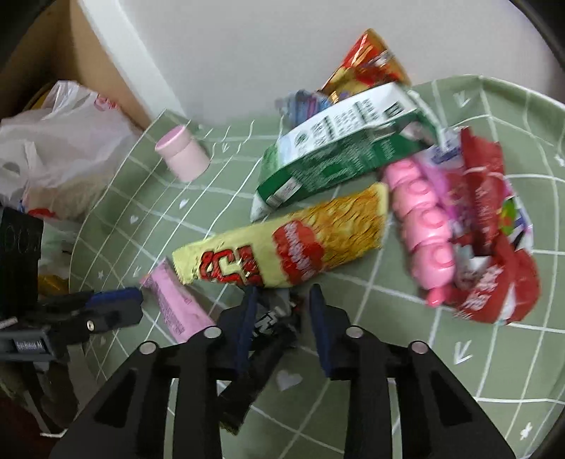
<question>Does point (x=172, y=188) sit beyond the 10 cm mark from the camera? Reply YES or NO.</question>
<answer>YES</answer>
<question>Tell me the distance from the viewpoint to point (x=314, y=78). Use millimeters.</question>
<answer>193 mm</answer>
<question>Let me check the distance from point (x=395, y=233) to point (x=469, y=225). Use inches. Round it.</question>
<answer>2 in</answer>
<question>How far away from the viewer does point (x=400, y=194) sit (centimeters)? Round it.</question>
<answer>13 cm</answer>
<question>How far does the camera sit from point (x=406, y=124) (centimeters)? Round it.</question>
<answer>11 cm</answer>
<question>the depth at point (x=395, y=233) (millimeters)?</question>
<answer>135 mm</answer>
